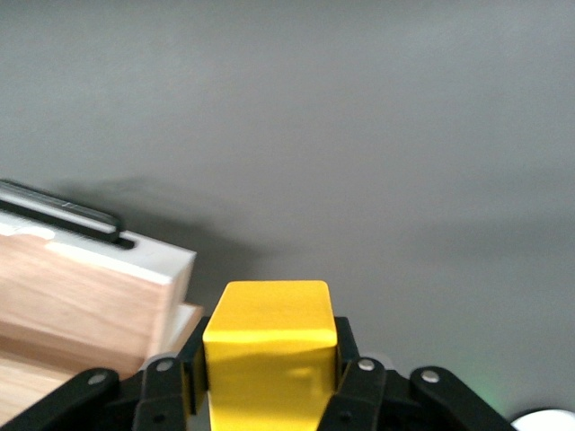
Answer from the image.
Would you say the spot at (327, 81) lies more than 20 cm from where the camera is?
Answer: yep
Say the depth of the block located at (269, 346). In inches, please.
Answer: 5 in
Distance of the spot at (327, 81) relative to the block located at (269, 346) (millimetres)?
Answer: 424 mm
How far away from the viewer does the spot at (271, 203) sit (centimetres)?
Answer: 53 cm
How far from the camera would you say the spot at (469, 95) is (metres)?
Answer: 0.47 m
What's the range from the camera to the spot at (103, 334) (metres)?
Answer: 0.48 m
